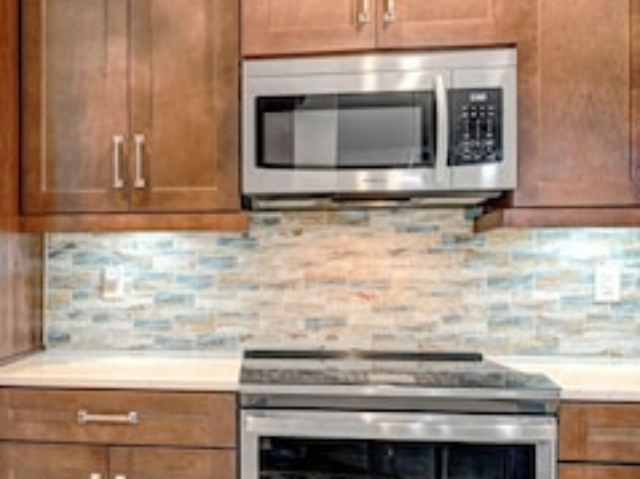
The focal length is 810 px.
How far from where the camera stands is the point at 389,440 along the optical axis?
7.41ft

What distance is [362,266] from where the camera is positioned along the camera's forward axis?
9.67 feet

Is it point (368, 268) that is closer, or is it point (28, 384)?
point (28, 384)

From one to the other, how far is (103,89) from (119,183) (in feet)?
1.03

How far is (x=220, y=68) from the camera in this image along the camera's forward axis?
2.61 m

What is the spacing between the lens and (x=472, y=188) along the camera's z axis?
2.56 metres

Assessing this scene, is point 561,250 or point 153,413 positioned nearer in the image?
point 153,413

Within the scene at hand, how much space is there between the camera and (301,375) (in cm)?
237

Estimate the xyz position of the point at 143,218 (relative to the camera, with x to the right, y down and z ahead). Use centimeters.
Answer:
(-58, -7, 258)

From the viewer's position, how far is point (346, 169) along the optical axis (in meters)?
2.50

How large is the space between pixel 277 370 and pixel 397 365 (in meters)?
0.46

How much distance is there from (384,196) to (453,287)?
542 mm

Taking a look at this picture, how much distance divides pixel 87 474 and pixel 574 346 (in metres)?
1.71

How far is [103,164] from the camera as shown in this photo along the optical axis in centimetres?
258

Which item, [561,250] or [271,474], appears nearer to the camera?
[271,474]

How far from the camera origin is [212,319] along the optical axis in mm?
2904

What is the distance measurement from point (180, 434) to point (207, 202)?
2.49 feet

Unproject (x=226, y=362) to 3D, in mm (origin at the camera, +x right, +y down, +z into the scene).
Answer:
(-319, 413, 2681)

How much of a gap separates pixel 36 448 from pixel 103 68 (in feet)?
4.06

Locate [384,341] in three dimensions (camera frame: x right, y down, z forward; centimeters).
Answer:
(20, 36, 293)

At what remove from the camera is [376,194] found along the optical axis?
2.56 m
